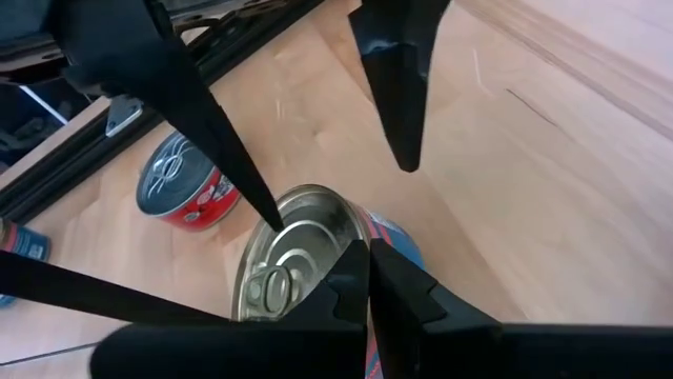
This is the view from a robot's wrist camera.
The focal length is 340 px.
How far off is the spot at pixel (551, 34) from the spot at pixel (582, 232)?
A) 0.038 meters B) 0.069 meters C) 0.220 meters D) 0.123 meters
D)

What's the camera depth reading for the spot at pixel (644, 54)?
A) 0.166 meters B) 0.110 meters
A)

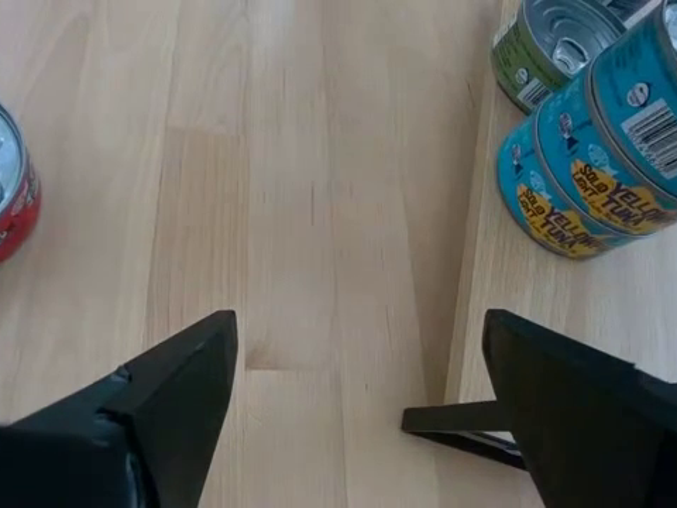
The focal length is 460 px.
How far off is the spot at pixel (382, 357) from the spot at pixel (38, 404)?
A) 0.168 meters B) 0.269 meters
A)

What's the camera depth reading for the spot at pixel (26, 250)?
A) 0.751 meters B) 0.215 meters C) 0.401 meters D) 0.115 meters
B)

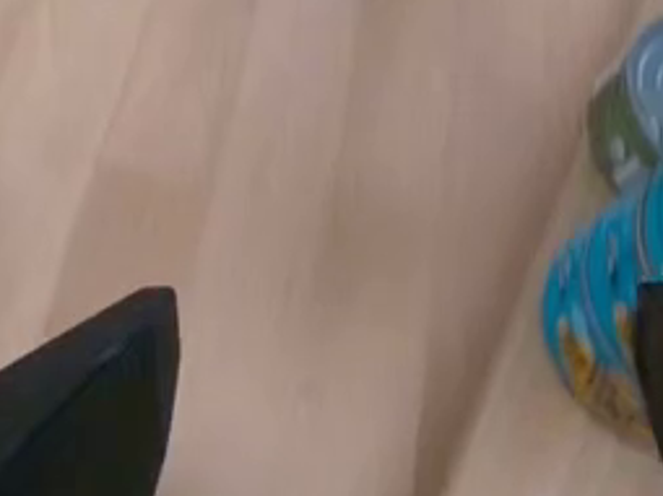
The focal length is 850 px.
How far off is the spot at pixel (560, 299) from the spot at pixel (139, 260)?
A) 0.319 meters B) 0.041 meters C) 0.161 meters D) 0.082 meters
C)

What's the camera depth reading for the spot at pixel (349, 123)?
A) 0.385 meters B) 0.751 meters
A)

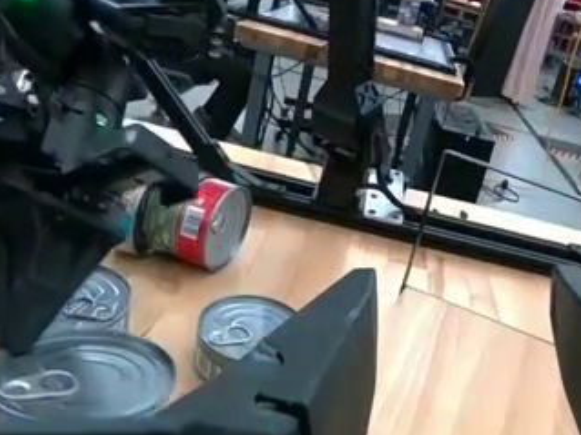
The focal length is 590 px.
How far off is the spot at pixel (199, 335) from the spot at pixel (246, 324)?
A) 0.040 meters B) 0.158 meters C) 0.314 meters D) 0.079 meters
A)

What's the camera depth reading for the spot at pixel (325, 213)?
A) 1.579 meters B) 0.774 meters
B)

